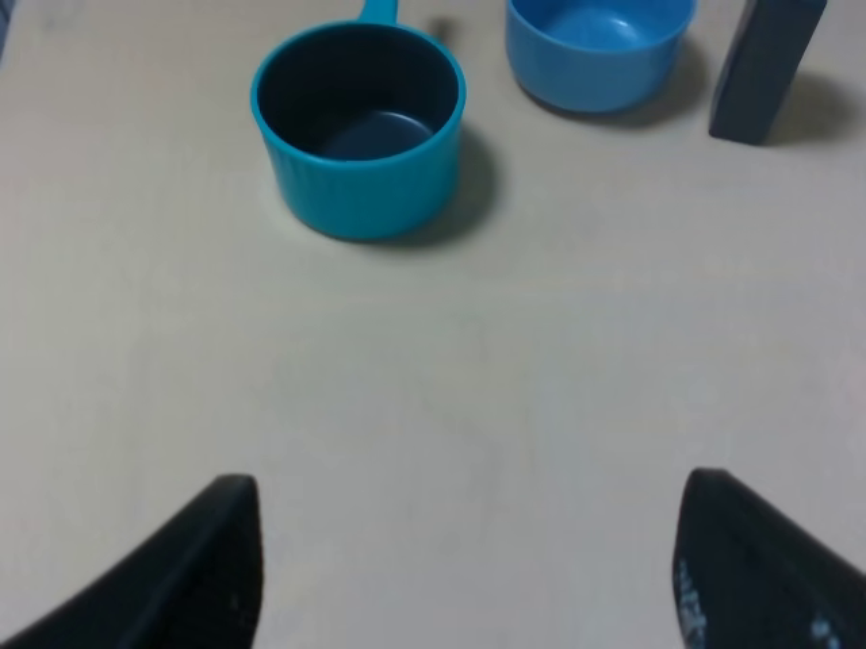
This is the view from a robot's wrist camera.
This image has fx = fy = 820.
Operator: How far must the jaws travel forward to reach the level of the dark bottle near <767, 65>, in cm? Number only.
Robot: 35.2
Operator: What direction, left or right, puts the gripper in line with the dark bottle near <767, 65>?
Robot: right
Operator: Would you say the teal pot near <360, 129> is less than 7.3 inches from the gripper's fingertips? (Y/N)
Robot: N
